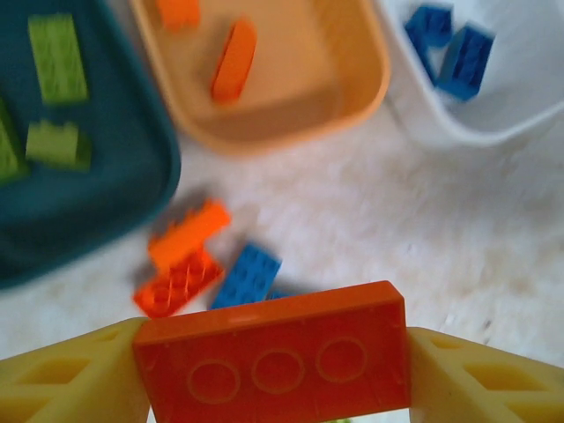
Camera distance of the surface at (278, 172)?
0.30 meters

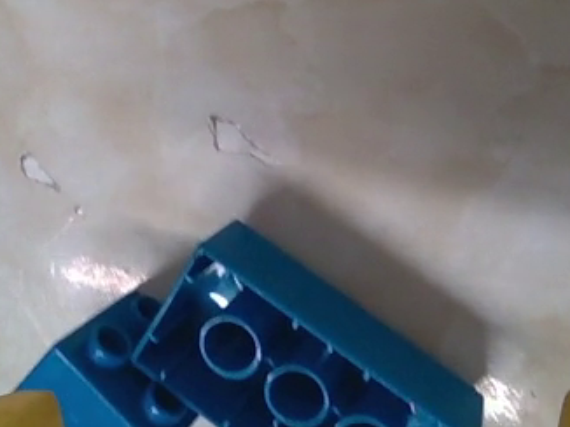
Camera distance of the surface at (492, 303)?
0.14 meters

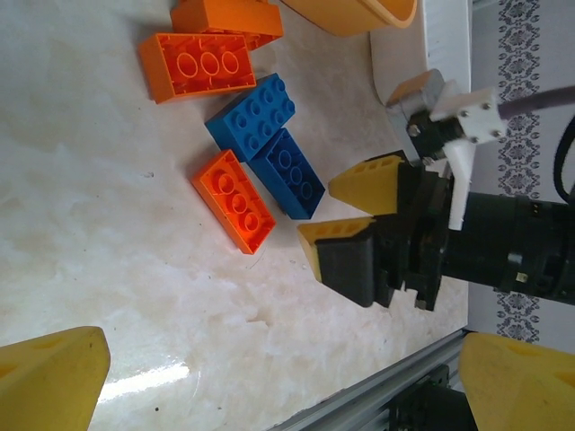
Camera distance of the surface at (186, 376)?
0.21 meters

